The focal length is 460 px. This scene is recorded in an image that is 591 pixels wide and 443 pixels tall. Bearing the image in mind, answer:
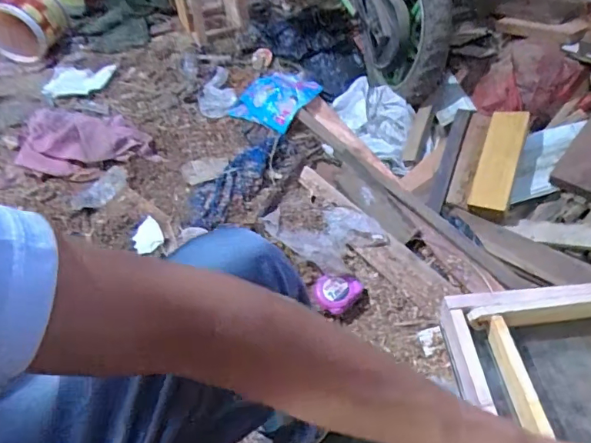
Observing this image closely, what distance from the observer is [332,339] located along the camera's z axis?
28.3 cm

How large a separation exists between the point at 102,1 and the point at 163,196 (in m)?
0.83

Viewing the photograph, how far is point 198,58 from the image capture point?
4.495ft

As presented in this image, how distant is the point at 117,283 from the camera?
0.24 metres

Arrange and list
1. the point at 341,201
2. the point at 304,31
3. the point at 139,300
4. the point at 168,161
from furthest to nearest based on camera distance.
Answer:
the point at 304,31
the point at 168,161
the point at 341,201
the point at 139,300

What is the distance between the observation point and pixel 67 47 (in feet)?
5.02

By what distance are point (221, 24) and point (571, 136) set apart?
1.03 metres

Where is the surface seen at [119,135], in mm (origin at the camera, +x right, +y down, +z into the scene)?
(-434, -213, 1178)

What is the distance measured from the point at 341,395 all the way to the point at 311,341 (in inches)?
1.69

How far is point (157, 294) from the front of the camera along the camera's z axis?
250 millimetres

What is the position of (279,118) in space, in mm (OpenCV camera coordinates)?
(-40, -266, 1203)

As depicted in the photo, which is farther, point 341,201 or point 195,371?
point 341,201

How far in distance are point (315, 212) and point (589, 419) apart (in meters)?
0.67

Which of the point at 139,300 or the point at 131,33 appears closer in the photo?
the point at 139,300

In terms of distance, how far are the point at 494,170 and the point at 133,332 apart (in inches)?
35.78

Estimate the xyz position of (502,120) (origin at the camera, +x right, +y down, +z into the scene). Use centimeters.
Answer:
(46.1, -22.5, 99.9)

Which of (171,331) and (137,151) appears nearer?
(171,331)

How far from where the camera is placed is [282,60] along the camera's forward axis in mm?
1385

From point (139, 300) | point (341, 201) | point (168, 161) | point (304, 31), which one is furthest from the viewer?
point (304, 31)

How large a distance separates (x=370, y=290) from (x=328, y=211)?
0.678 ft

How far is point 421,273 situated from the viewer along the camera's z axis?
89.3 centimetres

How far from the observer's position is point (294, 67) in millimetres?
1369

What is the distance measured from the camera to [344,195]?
3.389ft
